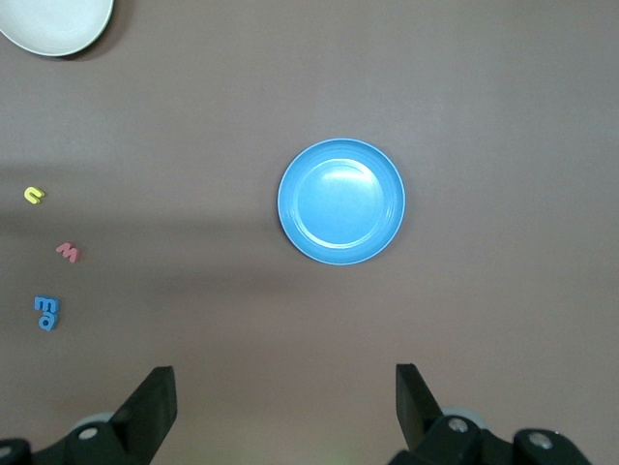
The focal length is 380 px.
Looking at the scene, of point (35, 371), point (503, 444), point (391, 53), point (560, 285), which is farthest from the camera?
point (35, 371)

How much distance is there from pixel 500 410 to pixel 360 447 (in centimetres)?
25.8

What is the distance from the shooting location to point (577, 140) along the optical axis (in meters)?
0.581

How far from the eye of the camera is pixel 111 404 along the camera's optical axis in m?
0.674

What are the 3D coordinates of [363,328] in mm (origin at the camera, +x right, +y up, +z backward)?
(88, -162, -640)

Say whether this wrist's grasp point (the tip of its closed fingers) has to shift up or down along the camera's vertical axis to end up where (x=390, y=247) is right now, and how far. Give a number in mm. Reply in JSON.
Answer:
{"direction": "up", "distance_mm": 38}

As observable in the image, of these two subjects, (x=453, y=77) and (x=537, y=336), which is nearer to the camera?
(x=453, y=77)

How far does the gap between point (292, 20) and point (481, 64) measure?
0.294 metres

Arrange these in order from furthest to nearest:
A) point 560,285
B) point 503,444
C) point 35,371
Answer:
1. point 35,371
2. point 560,285
3. point 503,444

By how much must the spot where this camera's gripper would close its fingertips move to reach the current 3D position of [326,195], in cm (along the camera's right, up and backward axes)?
(3.4, 12.1, -43.3)

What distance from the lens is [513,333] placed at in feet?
2.082

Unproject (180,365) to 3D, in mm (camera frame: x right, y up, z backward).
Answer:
(-232, -232, -658)

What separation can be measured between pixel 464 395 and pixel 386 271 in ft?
0.878

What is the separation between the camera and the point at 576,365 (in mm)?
641

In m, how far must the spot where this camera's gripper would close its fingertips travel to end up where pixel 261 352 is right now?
0.514

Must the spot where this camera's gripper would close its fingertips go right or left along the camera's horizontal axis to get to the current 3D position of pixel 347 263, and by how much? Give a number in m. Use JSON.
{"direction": "right", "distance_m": 0.068}

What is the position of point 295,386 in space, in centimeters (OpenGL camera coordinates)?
(-2.9, -26.8, -66.0)

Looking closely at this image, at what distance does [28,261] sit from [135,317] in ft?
0.670

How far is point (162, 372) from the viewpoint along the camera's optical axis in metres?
0.139

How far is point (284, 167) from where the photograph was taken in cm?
59.8

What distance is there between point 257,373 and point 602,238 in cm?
61.9

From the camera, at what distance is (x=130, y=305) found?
64.2cm

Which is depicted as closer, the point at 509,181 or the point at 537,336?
the point at 509,181

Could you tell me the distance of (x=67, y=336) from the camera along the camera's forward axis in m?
0.654

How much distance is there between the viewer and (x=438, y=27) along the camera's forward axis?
0.559 meters

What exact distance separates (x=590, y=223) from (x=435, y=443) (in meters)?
0.660
